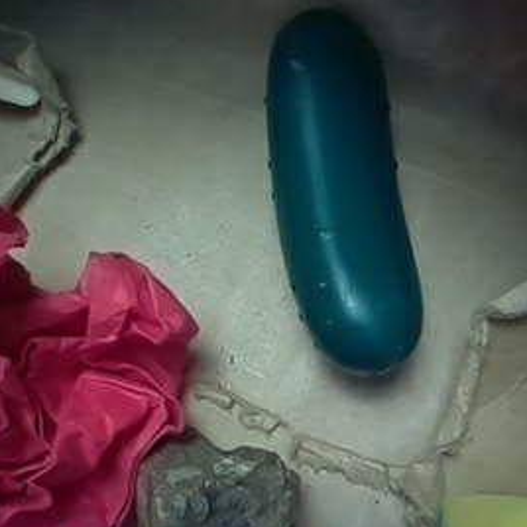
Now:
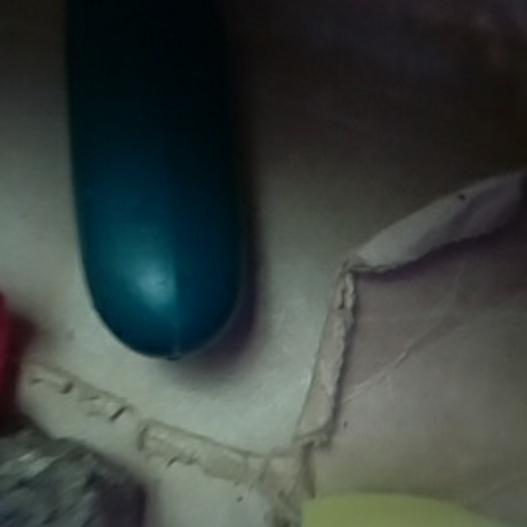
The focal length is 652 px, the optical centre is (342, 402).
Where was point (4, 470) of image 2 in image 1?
[218, 471]
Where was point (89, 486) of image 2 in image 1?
[286, 485]
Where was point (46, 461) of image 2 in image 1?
[248, 464]
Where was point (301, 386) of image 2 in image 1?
[428, 409]
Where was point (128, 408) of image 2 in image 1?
[282, 423]
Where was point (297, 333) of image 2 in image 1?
[425, 365]
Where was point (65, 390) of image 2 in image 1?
[228, 406]
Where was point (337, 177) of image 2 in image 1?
[458, 237]
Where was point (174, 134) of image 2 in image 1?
[356, 203]
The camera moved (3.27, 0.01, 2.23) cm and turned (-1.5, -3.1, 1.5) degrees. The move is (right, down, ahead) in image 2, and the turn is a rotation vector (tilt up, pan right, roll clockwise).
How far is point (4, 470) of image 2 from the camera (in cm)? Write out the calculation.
In image 1: (218, 471)
Lens distortion: too large to triangulate
Depth ≈ 9.0 cm
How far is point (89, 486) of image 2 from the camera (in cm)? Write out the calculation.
In image 1: (286, 485)
Lens distortion: small
With the camera's turn undone = (286, 485) rotated by (1.5, 3.1, -1.5) degrees = (323, 468)
Disparity in x = 323 − 89 = 234 px
Pixels from centre = 323 − 342 = -19 px
Depth = (focal length × move right − pixels from centre × move ahead) / disparity = (652 × 3.27 − (-19) × 2.23) / 234 = (2132.04 − (-42.37)) / 234 = 2174.41 / 234 = 9.3 cm
